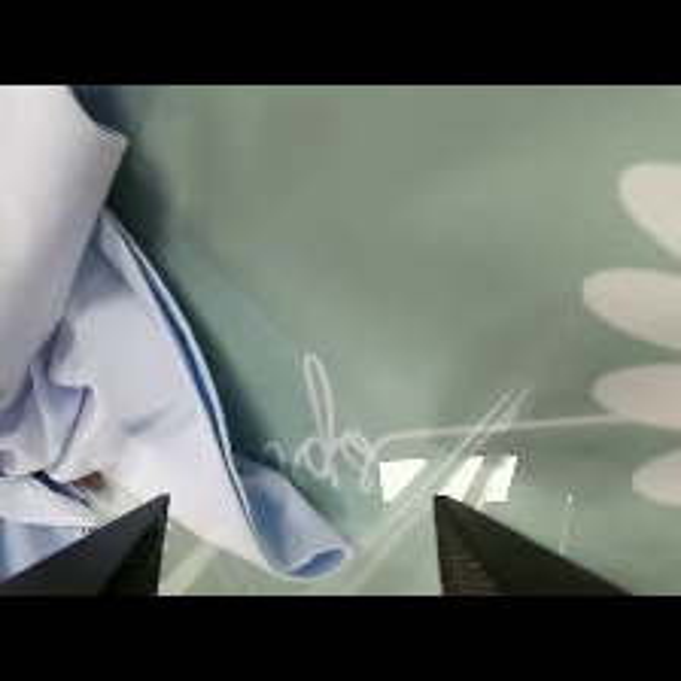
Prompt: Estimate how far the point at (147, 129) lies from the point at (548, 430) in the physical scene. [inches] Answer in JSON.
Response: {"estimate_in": 5}

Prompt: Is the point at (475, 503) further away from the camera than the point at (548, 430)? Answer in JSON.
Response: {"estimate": true}

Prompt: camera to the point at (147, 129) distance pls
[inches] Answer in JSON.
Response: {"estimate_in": 8}

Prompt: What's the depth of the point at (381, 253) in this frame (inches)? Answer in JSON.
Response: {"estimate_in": 7}

